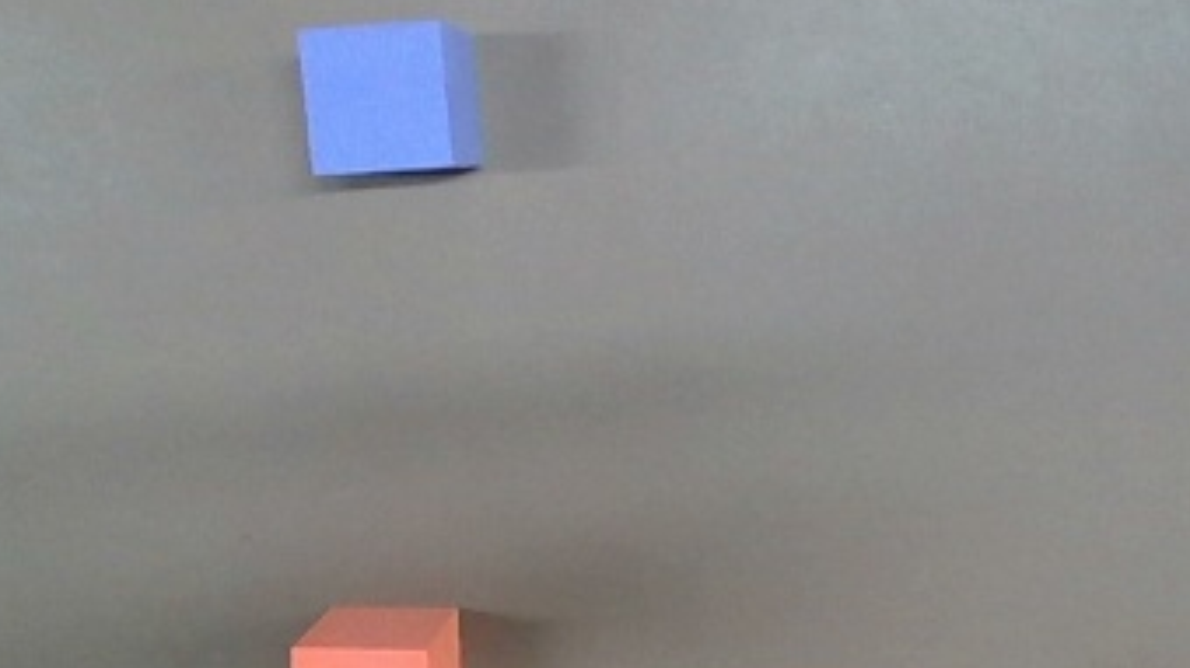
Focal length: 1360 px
Prompt: is the blue block located at [390, 89] more than 100 millimetres across
Reply YES or NO.
Response: NO

Prompt: Should the blue block located at [390, 89] be slid right or left to be centred horizontally, assuming the camera doesn't move?
Response: Right

